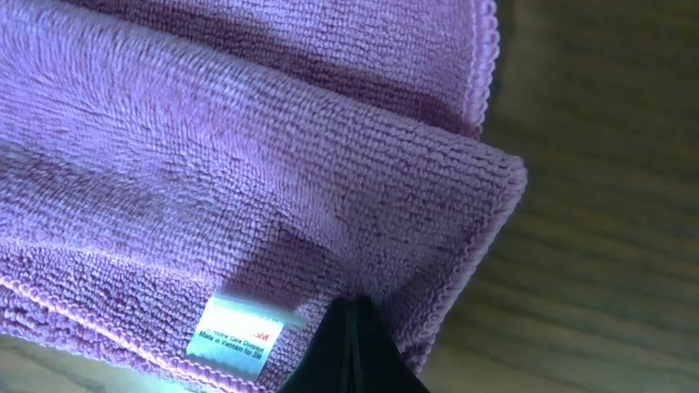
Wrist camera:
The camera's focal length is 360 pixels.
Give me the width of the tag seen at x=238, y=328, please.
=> Roughly 0.9 in.
